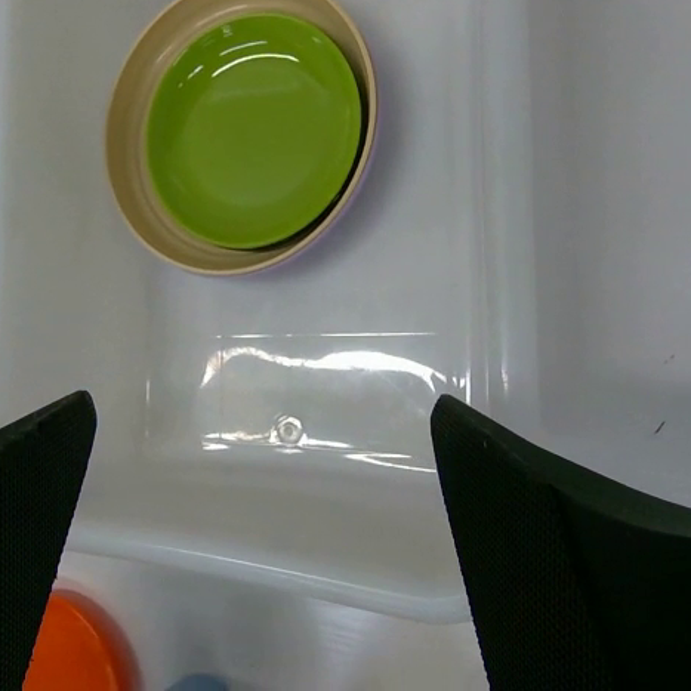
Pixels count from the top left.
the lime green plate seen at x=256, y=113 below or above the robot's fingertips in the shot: Above.
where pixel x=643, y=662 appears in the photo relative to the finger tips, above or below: Below.
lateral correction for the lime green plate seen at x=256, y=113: Left: 0.014 m.
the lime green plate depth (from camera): 0.382 m.
